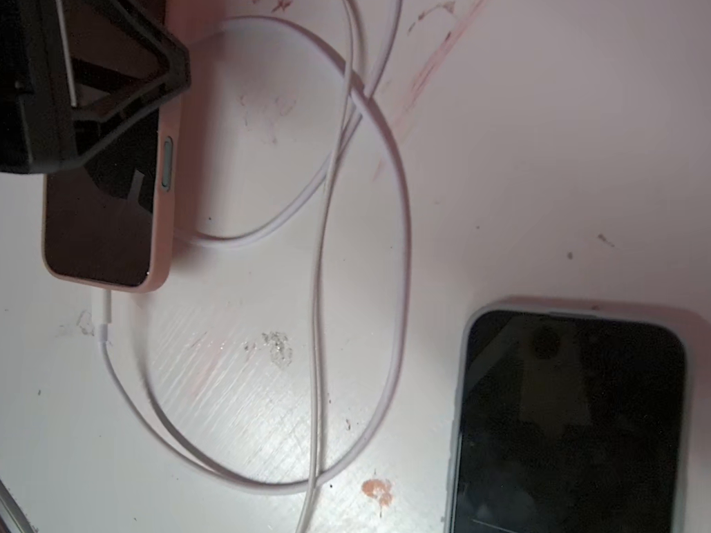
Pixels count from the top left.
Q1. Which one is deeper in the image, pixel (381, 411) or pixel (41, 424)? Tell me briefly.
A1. Comparing pixel (41, 424) with pixel (381, 411), the object at greater depth is pixel (41, 424).

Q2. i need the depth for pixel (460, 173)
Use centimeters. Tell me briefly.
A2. Pixel (460, 173) lies at roughly 19.2 centimeters from the camera.

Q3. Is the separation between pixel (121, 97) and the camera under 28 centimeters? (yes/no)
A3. yes

